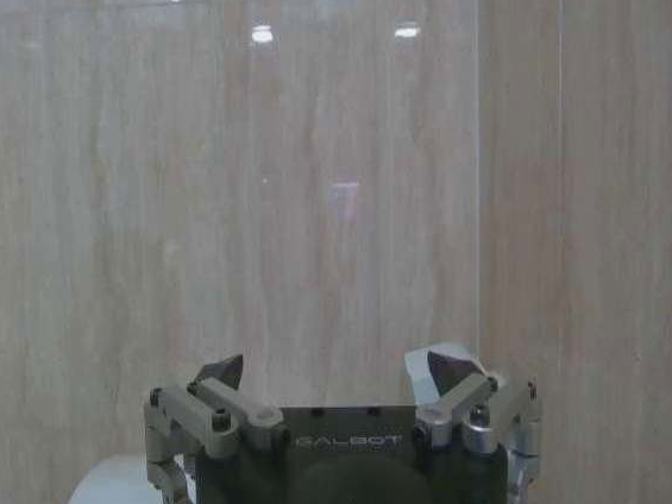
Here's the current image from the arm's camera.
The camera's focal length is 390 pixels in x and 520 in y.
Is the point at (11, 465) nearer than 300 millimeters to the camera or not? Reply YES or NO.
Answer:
NO.
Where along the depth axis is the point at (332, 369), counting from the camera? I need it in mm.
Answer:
727
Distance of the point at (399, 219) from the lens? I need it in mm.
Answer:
711
